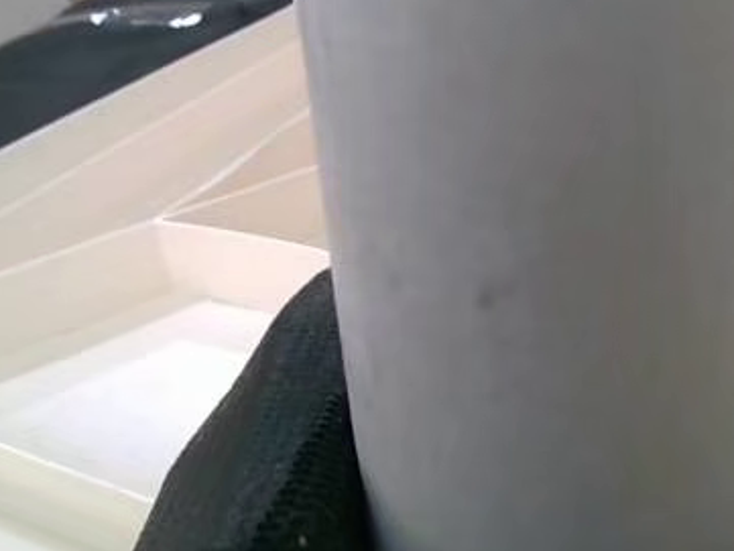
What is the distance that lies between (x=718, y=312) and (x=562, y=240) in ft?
0.036

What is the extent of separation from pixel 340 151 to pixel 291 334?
2.2cm

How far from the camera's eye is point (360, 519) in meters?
0.065

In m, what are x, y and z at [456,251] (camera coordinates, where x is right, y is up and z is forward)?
(0.006, 0.002, 0.052)

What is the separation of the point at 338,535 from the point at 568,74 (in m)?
0.037

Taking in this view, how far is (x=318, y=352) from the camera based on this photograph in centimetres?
7.0

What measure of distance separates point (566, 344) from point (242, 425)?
0.089 feet

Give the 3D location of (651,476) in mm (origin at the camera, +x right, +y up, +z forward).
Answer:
(19, -13, 54)

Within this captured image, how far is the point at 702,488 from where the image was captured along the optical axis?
0.055m

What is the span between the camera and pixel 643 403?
2.04 inches

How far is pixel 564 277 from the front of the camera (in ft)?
0.165

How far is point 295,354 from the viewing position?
2.75 inches

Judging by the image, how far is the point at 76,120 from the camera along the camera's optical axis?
36.4cm

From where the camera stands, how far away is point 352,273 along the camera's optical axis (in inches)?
2.25

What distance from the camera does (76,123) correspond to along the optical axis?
363 mm

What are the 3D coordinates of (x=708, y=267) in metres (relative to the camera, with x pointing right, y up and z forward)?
(0.021, 0.000, 0.049)
